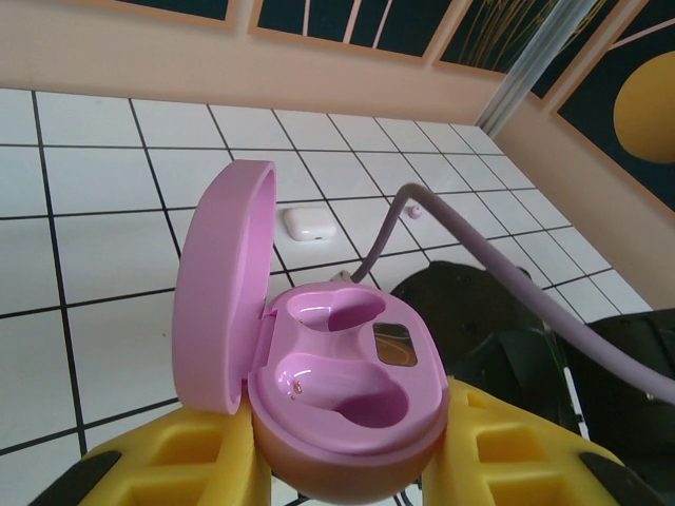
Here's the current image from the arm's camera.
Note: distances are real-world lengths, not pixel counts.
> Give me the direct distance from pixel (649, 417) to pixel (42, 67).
61.3cm
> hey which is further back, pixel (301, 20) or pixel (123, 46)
pixel (301, 20)
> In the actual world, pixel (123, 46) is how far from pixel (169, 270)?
29.2cm
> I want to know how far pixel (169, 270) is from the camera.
38.6cm
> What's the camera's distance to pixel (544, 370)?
17.2cm
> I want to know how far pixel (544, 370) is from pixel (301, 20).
55.0cm
